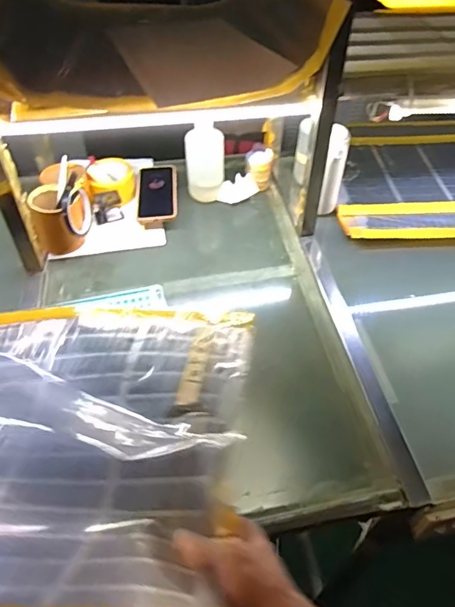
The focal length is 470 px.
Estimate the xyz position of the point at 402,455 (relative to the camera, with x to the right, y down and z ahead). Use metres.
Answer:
(0.236, 0.198, 0.655)

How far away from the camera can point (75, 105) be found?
2.047 feet

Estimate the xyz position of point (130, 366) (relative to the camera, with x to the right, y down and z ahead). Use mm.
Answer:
(-111, 68, 567)

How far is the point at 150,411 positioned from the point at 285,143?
30.79 inches

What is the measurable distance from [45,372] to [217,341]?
228mm

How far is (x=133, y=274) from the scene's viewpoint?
0.888 m

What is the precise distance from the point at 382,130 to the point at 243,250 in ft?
1.759

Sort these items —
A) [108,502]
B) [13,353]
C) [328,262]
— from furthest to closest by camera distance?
[328,262]
[13,353]
[108,502]

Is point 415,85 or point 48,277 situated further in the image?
point 48,277

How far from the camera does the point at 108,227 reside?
37.57 inches

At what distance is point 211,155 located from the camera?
92.4cm

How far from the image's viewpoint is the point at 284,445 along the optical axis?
2.828 ft

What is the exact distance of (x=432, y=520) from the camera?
0.656 m

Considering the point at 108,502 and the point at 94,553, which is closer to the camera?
the point at 94,553

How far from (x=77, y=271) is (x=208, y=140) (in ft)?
1.150

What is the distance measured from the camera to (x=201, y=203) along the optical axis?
3.283ft

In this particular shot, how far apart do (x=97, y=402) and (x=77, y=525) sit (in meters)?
0.121

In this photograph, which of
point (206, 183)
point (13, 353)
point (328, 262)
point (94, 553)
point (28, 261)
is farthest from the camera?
point (328, 262)

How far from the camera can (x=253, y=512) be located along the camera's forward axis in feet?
2.034

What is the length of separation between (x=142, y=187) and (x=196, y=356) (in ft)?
1.739

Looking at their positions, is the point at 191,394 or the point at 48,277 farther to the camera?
the point at 48,277

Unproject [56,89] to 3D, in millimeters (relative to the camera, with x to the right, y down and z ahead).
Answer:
(-227, -288, 612)

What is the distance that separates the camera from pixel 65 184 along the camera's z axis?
84.6 cm
